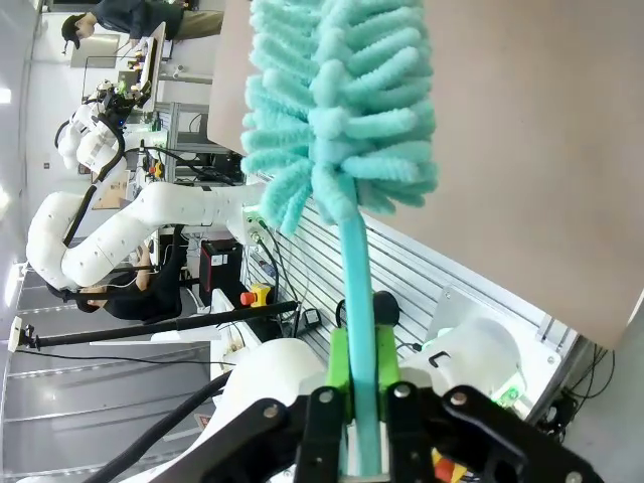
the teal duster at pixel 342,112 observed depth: 103 millimetres.
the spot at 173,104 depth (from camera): 2132 millimetres.
